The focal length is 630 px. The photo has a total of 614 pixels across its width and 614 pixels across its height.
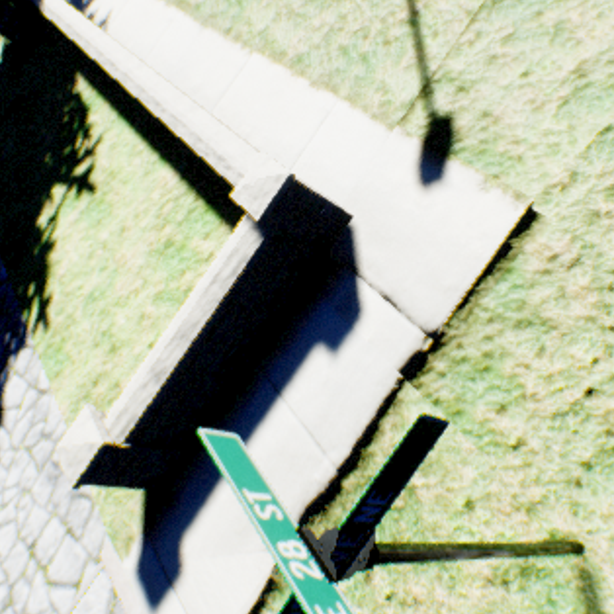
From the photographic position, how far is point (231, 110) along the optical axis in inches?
271

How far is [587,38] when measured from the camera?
424cm

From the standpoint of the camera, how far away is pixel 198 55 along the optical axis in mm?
7718

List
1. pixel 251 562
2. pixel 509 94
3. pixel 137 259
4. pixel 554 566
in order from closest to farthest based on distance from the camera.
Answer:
1. pixel 554 566
2. pixel 509 94
3. pixel 251 562
4. pixel 137 259

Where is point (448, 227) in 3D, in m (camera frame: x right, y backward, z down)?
(1.08, -4.63, -0.62)

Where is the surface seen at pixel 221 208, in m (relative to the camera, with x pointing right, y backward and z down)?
(-0.89, -6.65, -1.09)

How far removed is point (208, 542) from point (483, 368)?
266 centimetres

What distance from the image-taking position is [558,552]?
3.28 m

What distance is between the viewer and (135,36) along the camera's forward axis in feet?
29.6

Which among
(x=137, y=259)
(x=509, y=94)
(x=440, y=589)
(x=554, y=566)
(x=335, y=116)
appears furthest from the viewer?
(x=137, y=259)

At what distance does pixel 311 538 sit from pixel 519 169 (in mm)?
3303

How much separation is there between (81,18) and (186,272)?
15.5ft

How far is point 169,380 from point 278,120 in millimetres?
2827

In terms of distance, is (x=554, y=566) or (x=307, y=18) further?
(x=307, y=18)

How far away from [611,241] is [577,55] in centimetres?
150

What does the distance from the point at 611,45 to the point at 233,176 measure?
3.15 m

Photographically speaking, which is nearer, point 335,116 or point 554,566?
point 554,566

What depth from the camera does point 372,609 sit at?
4310mm

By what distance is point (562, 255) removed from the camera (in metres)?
4.01

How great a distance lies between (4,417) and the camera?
8.19 meters

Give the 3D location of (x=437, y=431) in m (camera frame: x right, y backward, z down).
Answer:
(0.39, -1.93, 0.35)

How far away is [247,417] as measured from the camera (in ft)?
17.9

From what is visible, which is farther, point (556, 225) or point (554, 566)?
point (556, 225)
